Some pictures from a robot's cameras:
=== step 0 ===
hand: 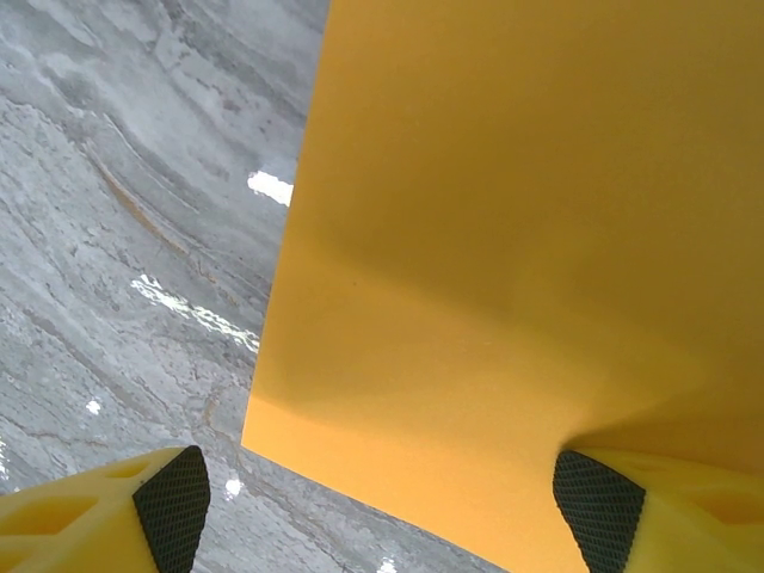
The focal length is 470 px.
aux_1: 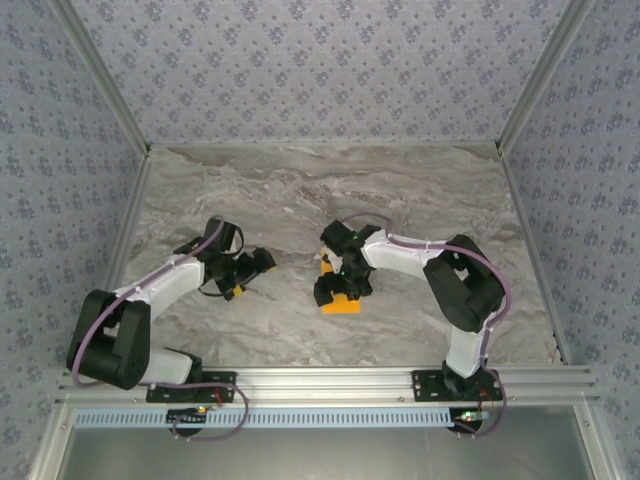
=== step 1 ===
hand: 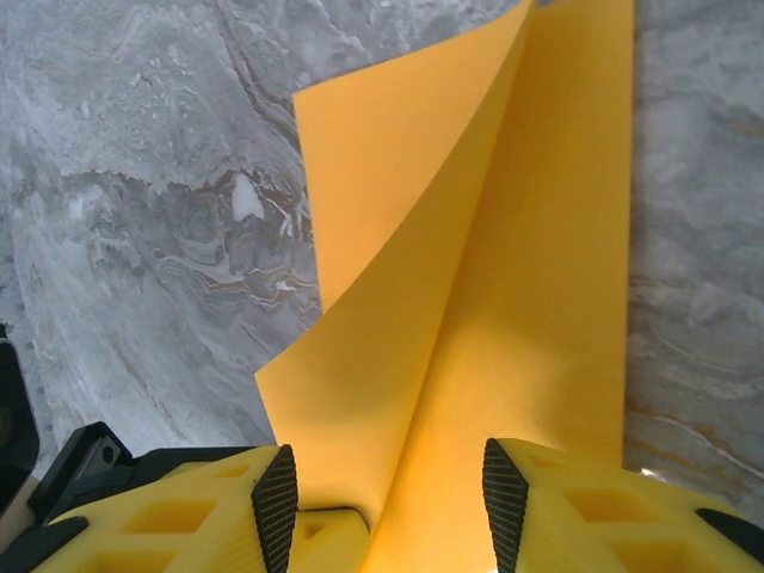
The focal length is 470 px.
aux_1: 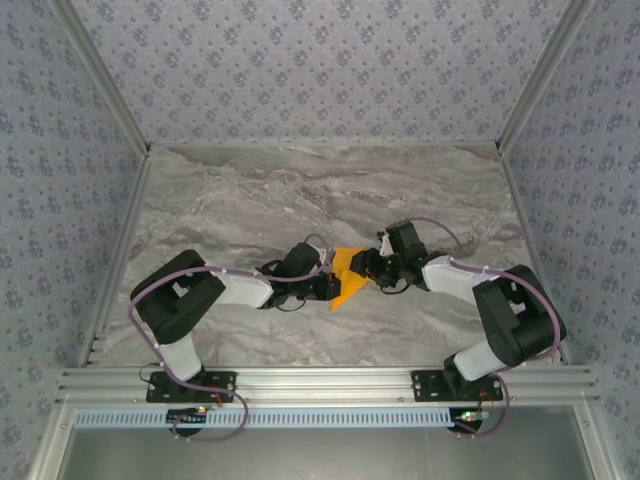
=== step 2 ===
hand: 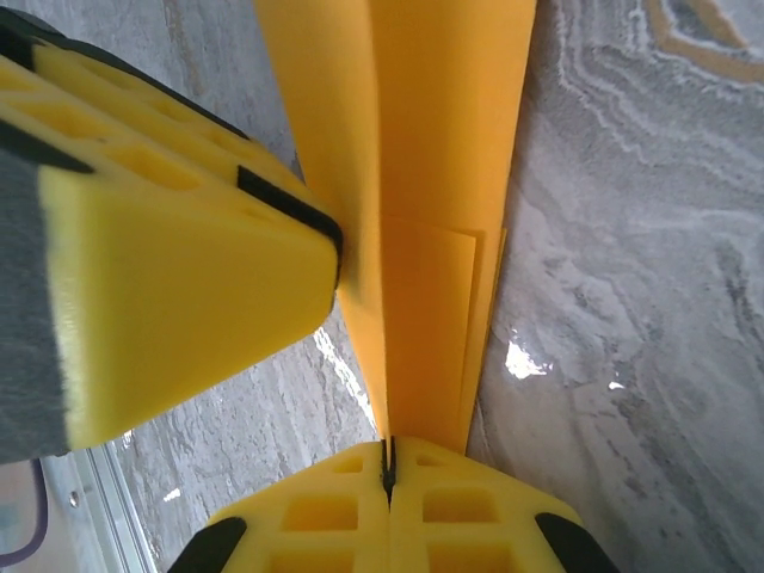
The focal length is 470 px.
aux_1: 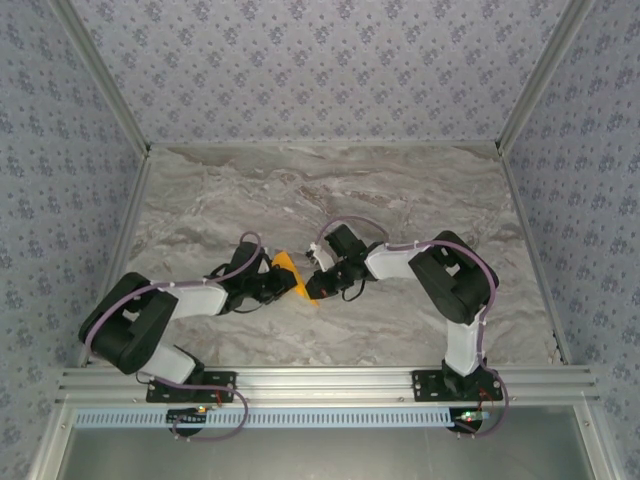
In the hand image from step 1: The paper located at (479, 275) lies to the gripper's right.
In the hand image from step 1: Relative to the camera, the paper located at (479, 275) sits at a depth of 11 centimetres.
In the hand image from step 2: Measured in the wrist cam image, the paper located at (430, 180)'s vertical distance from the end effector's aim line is 5 centimetres up.
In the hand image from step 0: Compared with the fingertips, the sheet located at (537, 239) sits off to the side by 2 centimetres to the right.
